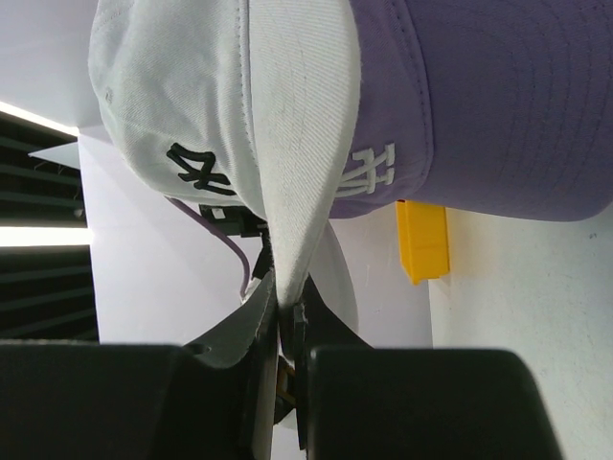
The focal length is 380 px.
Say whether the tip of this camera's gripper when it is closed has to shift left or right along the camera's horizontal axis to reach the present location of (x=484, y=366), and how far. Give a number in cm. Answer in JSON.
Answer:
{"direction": "right", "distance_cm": 2.2}

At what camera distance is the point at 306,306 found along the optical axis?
10.2 cm

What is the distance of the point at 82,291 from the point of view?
107.33 inches

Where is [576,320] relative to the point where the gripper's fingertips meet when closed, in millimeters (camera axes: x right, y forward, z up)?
(171, 78, -35)

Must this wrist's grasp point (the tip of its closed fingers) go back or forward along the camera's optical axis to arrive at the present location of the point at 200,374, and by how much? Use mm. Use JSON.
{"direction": "back", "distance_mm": 109}

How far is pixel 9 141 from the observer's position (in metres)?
2.26

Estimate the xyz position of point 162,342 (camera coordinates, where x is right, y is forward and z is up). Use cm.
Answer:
(-41.7, 107.8, -30.8)

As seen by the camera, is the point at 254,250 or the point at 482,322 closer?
the point at 482,322

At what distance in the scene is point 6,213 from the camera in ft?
7.41

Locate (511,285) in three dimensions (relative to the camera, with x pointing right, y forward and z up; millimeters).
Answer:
(184, 333, -44)

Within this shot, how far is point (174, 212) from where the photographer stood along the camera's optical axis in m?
1.06

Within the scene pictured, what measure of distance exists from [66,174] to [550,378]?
10.276 ft

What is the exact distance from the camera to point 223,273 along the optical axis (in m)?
1.03

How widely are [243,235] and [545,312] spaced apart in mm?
326

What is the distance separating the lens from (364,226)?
95.9 centimetres

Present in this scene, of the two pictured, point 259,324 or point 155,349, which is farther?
point 259,324

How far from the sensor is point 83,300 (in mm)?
2732

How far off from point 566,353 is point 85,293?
3.11m

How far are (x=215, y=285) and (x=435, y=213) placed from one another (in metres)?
0.65

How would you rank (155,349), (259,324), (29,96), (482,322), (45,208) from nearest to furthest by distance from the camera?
1. (155,349)
2. (259,324)
3. (482,322)
4. (29,96)
5. (45,208)

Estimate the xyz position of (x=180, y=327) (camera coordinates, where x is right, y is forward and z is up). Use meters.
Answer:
(-0.360, 1.065, -0.260)

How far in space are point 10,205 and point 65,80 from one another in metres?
1.93

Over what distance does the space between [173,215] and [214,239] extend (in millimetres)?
139

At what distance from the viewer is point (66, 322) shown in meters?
2.58

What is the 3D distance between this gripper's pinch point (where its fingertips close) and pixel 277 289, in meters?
0.04

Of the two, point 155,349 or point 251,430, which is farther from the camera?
point 251,430

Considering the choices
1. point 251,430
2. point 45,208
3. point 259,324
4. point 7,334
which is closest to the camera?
point 251,430
